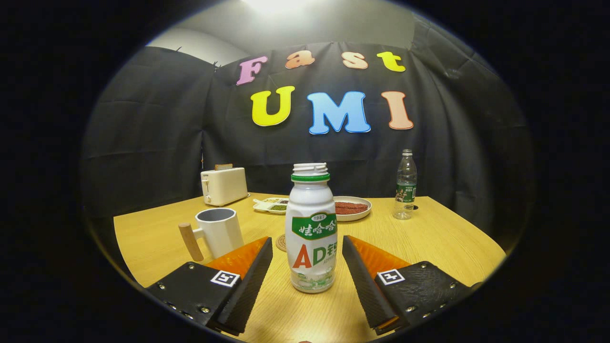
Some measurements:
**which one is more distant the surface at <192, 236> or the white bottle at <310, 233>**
The surface at <192, 236> is further away.

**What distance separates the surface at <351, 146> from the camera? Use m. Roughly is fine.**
Looks like 0.81 m.

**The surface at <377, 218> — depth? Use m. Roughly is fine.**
Roughly 0.41 m from the viewpoint.

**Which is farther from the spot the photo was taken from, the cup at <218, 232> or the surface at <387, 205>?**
I think the surface at <387, 205>.

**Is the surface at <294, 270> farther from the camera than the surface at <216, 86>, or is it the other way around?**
Probably the surface at <216, 86>.

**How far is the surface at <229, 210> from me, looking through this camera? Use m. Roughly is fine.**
Its depth is about 0.26 m.

